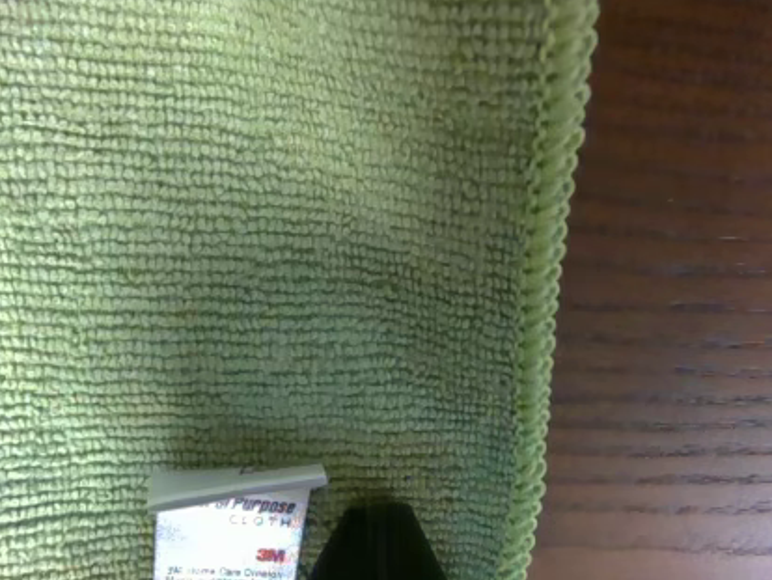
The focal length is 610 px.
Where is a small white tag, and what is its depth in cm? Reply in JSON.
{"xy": [230, 541], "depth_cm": 8.8}
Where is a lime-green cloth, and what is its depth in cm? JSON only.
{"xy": [172, 220], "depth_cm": 7.8}
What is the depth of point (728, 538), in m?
0.11
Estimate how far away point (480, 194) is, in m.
0.08
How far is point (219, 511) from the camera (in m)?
0.09
